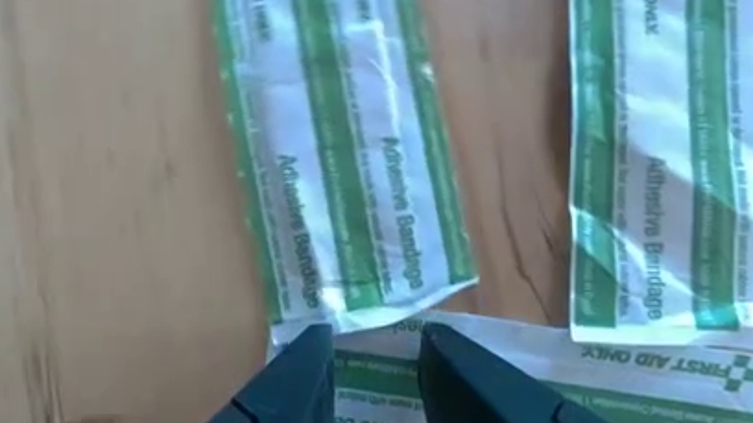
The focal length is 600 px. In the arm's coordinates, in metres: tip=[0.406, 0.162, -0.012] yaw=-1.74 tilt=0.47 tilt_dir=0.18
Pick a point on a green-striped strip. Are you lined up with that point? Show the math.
Green-striped strip: at (310, 4)
Spot straight below the gripper: (387, 346)
Gap right in the picture ≈ -0.013 m
Gap up in the picture ≈ 0.061 m
Picture right, in the arm's axes = (cos(yaw), sin(yaw)) = (cos(-1.74), sin(-1.74)) = (-0.168, -0.986)
Picture up, in the arm's axes = (-sin(yaw), cos(yaw)) = (0.986, -0.168)
Move = gap right × picture right + gap up × picture up = -0.013 × (-0.168, -0.986) + 0.061 × (0.986, -0.168) = (0.062, 0.003) m
New position = tip + move = (0.406, 0.162) + (0.062, 0.003) = (0.468, 0.165) m
Length of the move = √(0.062² + 0.003²) = 0.062 m
Lined up (within 0.02 m)? 0.062 ≥ 0.02, so no
